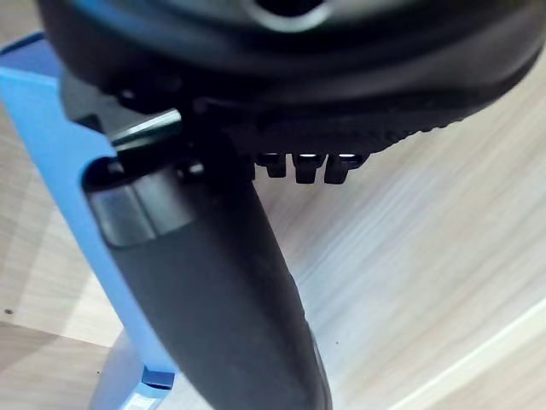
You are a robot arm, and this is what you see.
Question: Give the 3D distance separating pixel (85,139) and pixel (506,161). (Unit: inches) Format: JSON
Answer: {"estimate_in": 7.3}

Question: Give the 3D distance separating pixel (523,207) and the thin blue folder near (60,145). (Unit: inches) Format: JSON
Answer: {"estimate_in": 7.9}

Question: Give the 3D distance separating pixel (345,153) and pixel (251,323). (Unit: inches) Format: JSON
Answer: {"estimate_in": 2.3}

